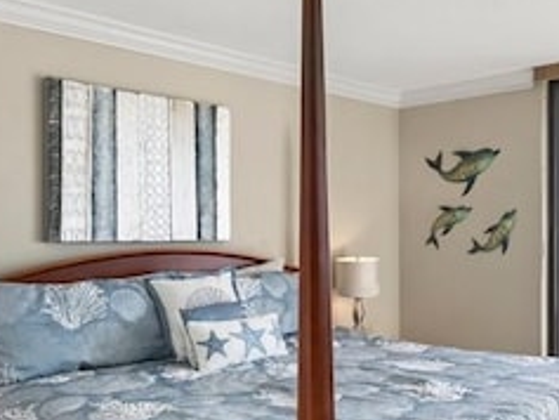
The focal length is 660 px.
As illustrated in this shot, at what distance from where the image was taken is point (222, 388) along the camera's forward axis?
8.22ft

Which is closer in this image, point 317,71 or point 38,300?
point 317,71

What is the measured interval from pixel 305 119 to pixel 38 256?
241 cm

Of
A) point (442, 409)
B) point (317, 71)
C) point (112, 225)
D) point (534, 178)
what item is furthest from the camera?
point (534, 178)

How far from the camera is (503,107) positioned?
4370mm

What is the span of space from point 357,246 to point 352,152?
68 centimetres

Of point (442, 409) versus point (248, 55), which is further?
point (248, 55)

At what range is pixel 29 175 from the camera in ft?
10.8

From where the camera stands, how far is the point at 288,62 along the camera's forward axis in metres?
4.15

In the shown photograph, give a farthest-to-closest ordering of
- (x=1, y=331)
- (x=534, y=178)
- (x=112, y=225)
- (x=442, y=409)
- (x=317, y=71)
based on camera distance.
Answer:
(x=534, y=178), (x=112, y=225), (x=1, y=331), (x=442, y=409), (x=317, y=71)

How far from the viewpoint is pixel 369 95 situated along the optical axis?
480 cm

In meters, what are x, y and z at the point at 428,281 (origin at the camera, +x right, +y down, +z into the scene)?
(1.12, 0.54, 4.77)

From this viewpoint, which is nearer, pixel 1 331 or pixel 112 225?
pixel 1 331

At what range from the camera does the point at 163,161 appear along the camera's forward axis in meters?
3.68

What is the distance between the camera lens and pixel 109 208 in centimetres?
347

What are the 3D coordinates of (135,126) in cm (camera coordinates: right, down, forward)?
(-70, -42, 358)

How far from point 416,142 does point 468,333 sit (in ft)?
4.82

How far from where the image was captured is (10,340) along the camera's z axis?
9.04 ft

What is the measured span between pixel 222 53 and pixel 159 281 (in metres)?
1.45

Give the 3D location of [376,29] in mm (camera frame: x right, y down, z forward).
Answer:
(529, -940, 3487)

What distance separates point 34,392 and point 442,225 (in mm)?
3041

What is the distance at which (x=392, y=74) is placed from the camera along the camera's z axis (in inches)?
174

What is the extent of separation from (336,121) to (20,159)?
2115mm
